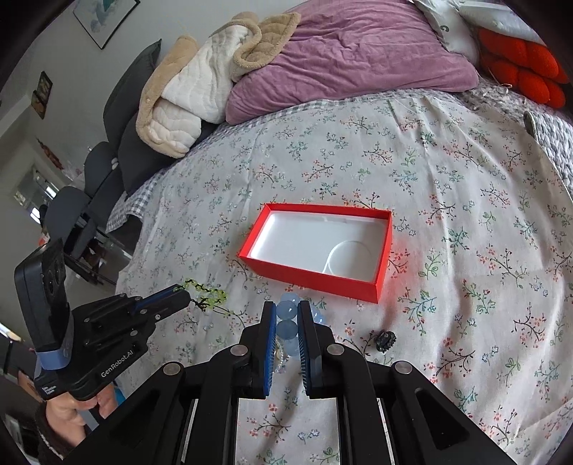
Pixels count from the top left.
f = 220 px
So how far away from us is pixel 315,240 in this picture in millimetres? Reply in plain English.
About 271 mm.
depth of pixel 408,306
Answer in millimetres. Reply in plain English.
It's about 210 mm away.
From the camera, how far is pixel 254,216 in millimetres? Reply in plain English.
It's roughly 392 mm from the lens.
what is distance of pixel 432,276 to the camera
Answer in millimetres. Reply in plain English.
Looks like 216 mm.
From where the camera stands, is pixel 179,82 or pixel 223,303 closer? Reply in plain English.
Closer: pixel 223,303
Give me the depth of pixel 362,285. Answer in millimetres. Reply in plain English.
Its depth is about 205 mm.
